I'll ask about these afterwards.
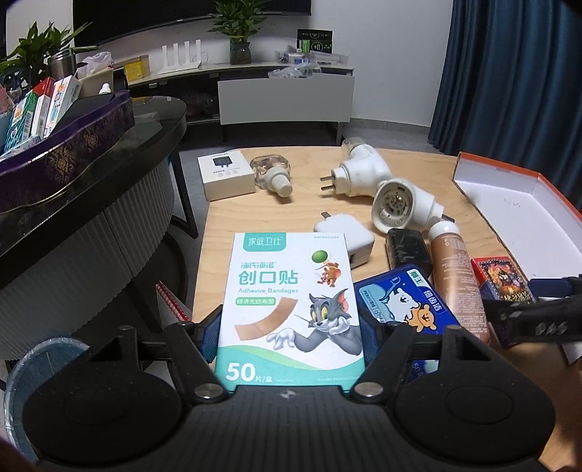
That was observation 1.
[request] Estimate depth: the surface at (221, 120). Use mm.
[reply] ~1092 millimetres
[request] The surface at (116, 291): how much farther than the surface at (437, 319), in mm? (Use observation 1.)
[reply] ~208 millimetres
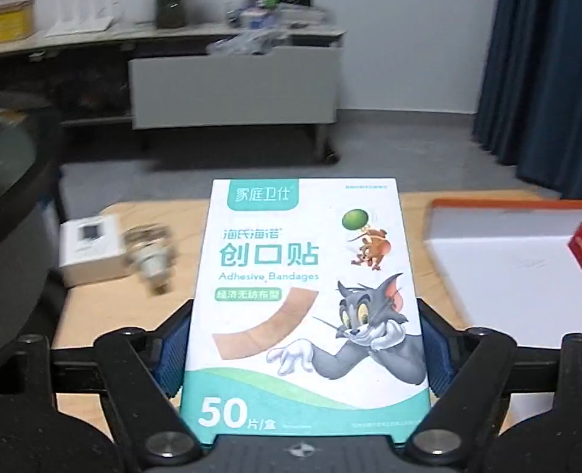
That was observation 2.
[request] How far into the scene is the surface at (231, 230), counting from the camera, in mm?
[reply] ~151 millimetres
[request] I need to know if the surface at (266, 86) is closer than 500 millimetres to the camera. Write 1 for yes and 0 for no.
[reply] 0
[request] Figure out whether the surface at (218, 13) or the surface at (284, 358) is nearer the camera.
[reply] The surface at (284, 358)
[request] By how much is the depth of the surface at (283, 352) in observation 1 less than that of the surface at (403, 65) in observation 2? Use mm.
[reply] 1630 millimetres
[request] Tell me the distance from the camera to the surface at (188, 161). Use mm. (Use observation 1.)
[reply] ~1222 millimetres
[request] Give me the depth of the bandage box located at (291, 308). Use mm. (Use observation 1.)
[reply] ~128 millimetres
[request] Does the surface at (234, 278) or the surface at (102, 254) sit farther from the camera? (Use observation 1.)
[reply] The surface at (102, 254)
